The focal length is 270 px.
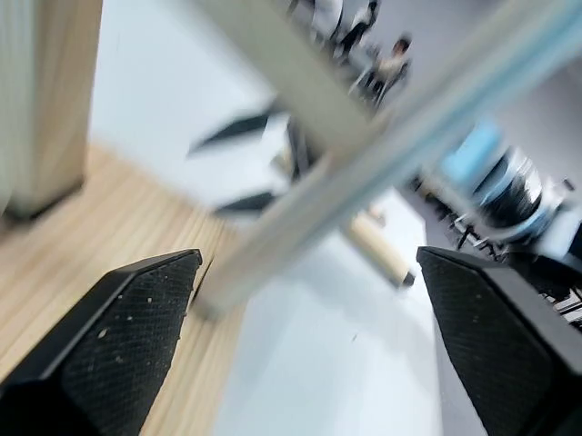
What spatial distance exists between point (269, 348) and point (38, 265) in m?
0.132

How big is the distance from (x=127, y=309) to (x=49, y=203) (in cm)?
11.0

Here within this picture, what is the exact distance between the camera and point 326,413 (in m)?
0.188

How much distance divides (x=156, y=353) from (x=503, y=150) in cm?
26.5

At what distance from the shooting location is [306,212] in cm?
11.7

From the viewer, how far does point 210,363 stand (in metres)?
0.136

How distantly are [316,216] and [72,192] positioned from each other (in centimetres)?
12.7

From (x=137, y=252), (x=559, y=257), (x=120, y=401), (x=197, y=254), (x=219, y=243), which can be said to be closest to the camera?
(x=120, y=401)

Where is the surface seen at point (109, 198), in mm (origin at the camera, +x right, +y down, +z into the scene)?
(-106, -21, 153)

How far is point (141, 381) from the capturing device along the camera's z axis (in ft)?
0.214

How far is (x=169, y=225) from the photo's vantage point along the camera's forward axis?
17.0 cm

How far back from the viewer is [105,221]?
0.143 metres

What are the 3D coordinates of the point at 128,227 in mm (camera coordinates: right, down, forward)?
(-94, -5, 150)

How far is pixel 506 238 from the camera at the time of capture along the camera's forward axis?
0.847 ft

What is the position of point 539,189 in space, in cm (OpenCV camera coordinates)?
(21.2, -4.2, 24.3)

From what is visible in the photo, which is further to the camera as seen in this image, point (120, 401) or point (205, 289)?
point (205, 289)

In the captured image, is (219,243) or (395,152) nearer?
(395,152)

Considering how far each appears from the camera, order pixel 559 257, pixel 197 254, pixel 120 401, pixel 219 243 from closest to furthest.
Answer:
pixel 120 401 < pixel 197 254 < pixel 219 243 < pixel 559 257

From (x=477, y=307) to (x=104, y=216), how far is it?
0.168 m

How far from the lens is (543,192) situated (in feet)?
0.814

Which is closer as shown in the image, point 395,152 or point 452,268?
point 452,268

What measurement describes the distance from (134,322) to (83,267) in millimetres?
85

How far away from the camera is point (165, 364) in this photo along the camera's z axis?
2.99 inches
